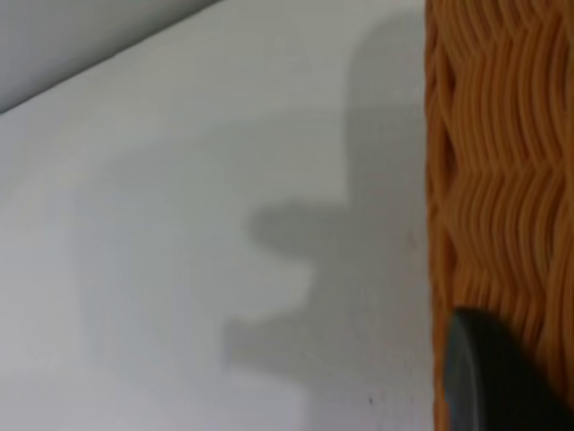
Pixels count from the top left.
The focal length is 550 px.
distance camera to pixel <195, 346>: 321 mm
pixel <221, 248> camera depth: 326 mm
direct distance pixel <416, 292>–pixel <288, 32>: 175 mm
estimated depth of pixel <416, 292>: 313 mm
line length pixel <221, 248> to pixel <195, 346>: 59 mm
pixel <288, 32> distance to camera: 341 mm
